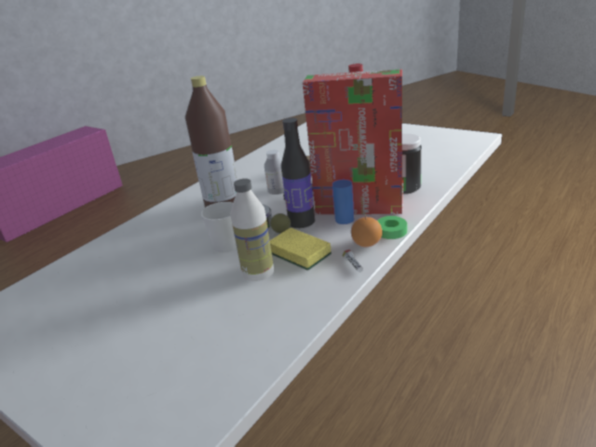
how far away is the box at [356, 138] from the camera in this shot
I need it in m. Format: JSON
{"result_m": 1.013}
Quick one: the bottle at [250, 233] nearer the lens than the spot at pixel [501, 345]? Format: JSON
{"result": true}
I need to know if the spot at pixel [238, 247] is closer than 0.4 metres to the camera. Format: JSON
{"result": false}
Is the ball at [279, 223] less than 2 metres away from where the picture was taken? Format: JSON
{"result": true}
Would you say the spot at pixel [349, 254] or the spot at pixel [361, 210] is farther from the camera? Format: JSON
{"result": "spot at pixel [361, 210]"}
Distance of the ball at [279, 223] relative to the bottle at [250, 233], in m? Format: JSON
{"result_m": 0.173}
